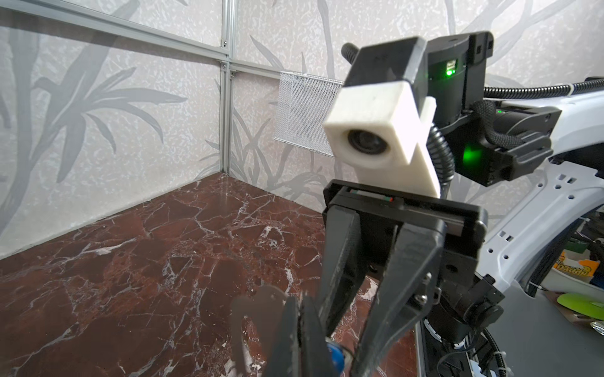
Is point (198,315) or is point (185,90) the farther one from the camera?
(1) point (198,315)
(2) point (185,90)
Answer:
(2)
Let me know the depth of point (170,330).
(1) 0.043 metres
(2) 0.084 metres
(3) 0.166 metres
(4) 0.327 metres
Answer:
(4)
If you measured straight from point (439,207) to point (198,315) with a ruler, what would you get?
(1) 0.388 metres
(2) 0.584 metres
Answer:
(1)
